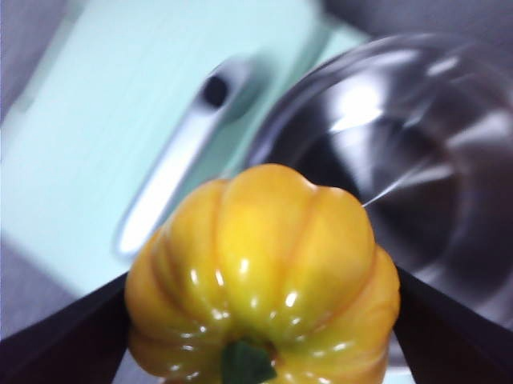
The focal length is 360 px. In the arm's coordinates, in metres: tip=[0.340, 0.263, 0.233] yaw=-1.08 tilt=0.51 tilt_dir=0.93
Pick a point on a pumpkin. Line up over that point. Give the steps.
Pumpkin: pixel (264, 276)
Going straight down, the gripper lands at: (265, 277)
Gap right in the picture ≈ 0.009 m
Gap up in the picture ≈ 0.006 m
Picture right, in the arm's axes = (cos(yaw), sin(yaw)) = (cos(-1.08), sin(-1.08)) = (0.471, -0.882)
Picture up, in the arm's axes = (-sin(yaw), cos(yaw)) = (0.882, 0.471)
Move = gap right × picture right + gap up × picture up = 0.009 × (0.471, -0.882) + 0.006 × (0.882, 0.471) = (0.010, -0.005) m
Target = tip + move = (0.340, 0.263) + (0.010, -0.005) = (0.350, 0.258) m
Length of the move = √(0.010² + (-0.005)²) = 0.011 m
Lined up to begin with (within 0.02 m)? 0.011 < 0.02, so yes
